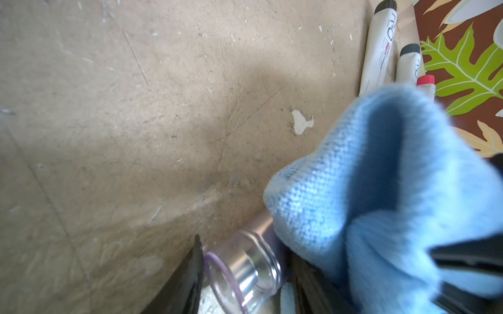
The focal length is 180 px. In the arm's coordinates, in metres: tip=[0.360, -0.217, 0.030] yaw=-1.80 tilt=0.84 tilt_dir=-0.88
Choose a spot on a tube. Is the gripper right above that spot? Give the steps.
Tube: at (245, 261)
Where the gripper would land: (249, 253)
Offset right in the picture ≈ -0.007 m
Offset up in the picture ≈ 0.000 m
Picture right, in the arm's axes = (cos(yaw), sin(yaw)) = (cos(-1.80), sin(-1.80)) = (-0.227, -0.974)
Picture up, in the arm's axes = (-sin(yaw), cos(yaw)) = (0.974, -0.227)
Move = offset right × picture right + offset up × picture up = -0.007 × (-0.227, -0.974) + 0.000 × (0.974, -0.227) = (0.002, 0.007) m
Goal = tip + move = (0.360, -0.217) + (0.002, 0.007) = (0.362, -0.210) m
Length of the move = √(0.002² + 0.007²) = 0.007 m
Lined up (within 0.02 m)? 0.007 < 0.02, so yes
